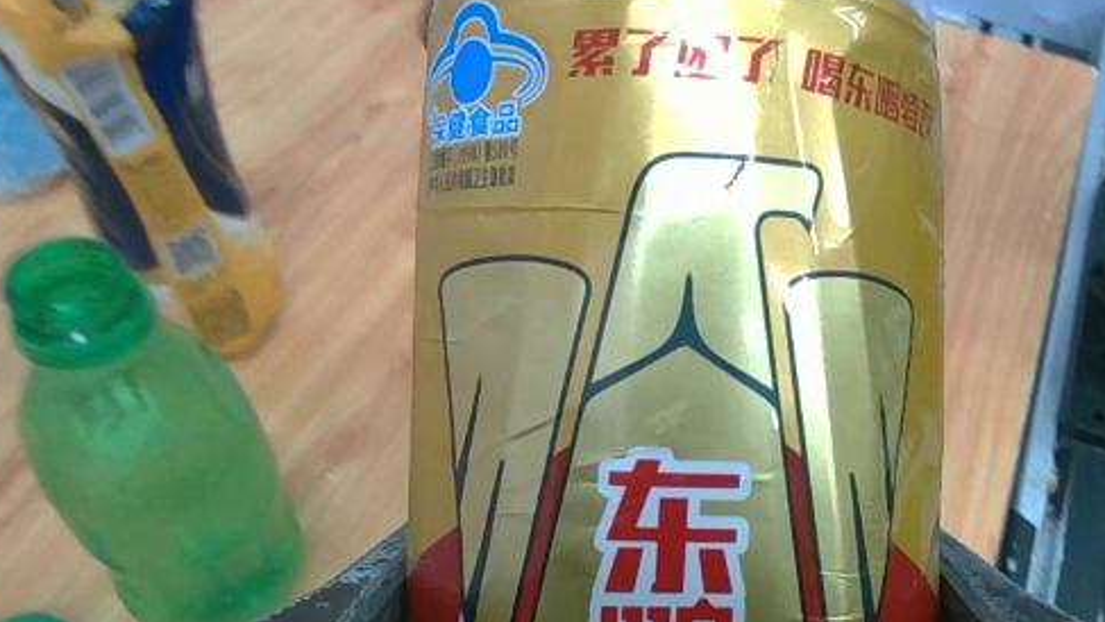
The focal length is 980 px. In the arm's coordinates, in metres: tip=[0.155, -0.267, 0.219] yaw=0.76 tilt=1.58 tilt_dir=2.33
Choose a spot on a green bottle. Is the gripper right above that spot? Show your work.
Green bottle: pixel (148, 452)
Where the gripper would land: (682, 532)
Offset right in the picture ~ -0.133 m
Offset up in the picture ~ 0.072 m
Picture right, in the arm's axes = (cos(yaw), sin(yaw)) = (cos(0.76), sin(0.76)) = (0.725, 0.689)
Picture up, in the arm's axes = (-sin(yaw), cos(yaw)) = (-0.689, 0.725)
Move = offset right * picture right + offset up * picture up = -0.133 * (0.725, 0.689) + 0.072 * (-0.689, 0.725) = (-0.146, -0.039) m
Target = tip + move = (0.155, -0.267) + (-0.146, -0.039) = (0.009, -0.306) m
Length of the move = sqrt((-0.146)**2 + (-0.039)**2) = 0.151 m
Lined up (within 0.02 m)? 0.151 >= 0.02, so no
